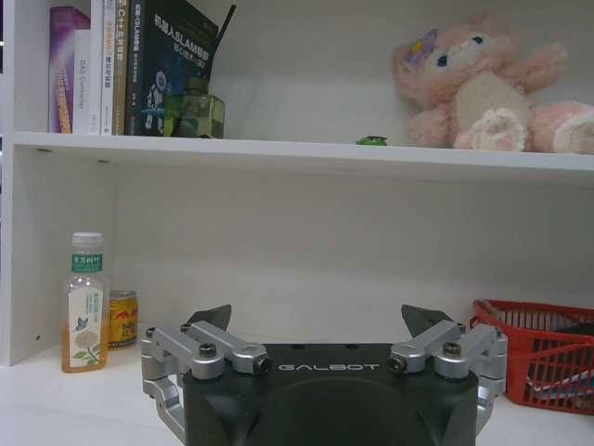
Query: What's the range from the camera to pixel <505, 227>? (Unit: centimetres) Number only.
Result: 66.4
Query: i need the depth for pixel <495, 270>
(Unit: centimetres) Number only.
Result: 67.0
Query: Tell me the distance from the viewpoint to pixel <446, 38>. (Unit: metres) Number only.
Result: 0.576
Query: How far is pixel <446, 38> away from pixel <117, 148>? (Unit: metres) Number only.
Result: 0.527
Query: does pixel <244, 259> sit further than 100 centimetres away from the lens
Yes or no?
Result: no
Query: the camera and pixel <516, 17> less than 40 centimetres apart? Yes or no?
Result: no
